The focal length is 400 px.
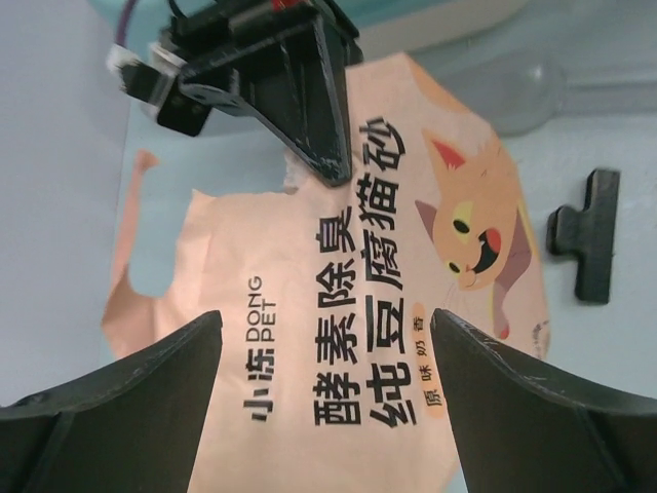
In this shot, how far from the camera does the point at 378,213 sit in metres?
0.196

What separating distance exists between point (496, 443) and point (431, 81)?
209mm

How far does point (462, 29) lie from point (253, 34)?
0.802 ft

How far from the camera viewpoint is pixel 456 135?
0.234 meters

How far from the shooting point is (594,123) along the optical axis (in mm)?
313

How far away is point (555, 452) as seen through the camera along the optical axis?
2.27 inches

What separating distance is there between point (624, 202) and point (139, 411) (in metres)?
0.345

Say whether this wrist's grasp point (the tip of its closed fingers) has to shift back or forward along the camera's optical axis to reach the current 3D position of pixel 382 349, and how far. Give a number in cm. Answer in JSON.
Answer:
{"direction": "forward", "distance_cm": 2.5}

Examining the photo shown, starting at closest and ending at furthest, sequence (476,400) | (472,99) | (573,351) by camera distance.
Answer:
(476,400) < (573,351) < (472,99)

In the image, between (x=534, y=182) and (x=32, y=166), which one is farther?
(x=32, y=166)

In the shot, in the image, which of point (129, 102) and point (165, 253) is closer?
point (165, 253)

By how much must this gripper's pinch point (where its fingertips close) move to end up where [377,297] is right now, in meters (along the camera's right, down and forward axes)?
(0.022, 0.003, 0.029)

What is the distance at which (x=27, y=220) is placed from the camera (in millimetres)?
456

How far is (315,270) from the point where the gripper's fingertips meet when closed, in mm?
41

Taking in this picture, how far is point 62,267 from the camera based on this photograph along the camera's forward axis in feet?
1.596

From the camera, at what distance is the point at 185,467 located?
0.087 m

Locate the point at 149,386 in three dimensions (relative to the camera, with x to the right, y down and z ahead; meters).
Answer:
(-0.034, 0.025, 0.073)

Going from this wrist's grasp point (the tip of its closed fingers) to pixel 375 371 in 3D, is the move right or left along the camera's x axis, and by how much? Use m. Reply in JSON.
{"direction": "right", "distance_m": 0.020}

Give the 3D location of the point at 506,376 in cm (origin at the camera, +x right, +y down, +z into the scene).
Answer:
(3.3, 2.4, 7.5)

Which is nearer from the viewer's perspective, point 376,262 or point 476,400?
point 476,400

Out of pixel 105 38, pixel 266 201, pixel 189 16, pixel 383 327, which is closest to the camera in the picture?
pixel 383 327

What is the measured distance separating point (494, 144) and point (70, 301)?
50.7 centimetres

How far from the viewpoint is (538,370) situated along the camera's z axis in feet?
0.259

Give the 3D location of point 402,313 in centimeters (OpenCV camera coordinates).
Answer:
(3.3, 2.9, 18.4)

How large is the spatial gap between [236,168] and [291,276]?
12.39 inches

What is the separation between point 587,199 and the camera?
303 mm

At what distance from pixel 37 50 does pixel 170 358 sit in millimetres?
569
